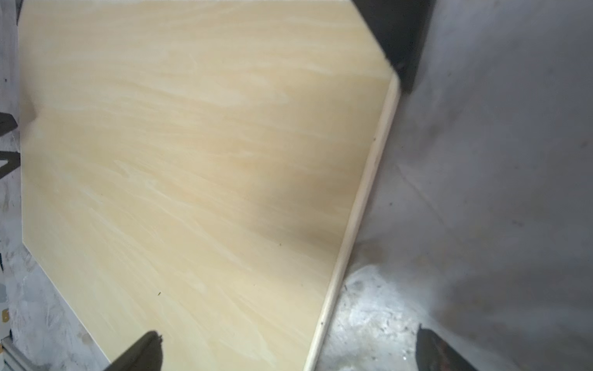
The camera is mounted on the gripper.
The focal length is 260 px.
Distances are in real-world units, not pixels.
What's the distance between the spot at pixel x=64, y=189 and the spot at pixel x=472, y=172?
roughly 37.3 centimetres
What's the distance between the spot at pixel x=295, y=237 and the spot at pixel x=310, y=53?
roughly 8.3 centimetres
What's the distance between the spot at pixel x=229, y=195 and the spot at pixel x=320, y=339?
roughly 8.8 centimetres
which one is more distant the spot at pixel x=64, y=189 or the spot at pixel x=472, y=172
the spot at pixel x=64, y=189
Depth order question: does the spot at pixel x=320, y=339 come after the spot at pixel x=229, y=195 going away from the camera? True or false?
false
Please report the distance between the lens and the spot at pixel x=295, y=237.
roughly 13.4 centimetres
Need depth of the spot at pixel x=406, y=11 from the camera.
roughly 9.9 centimetres
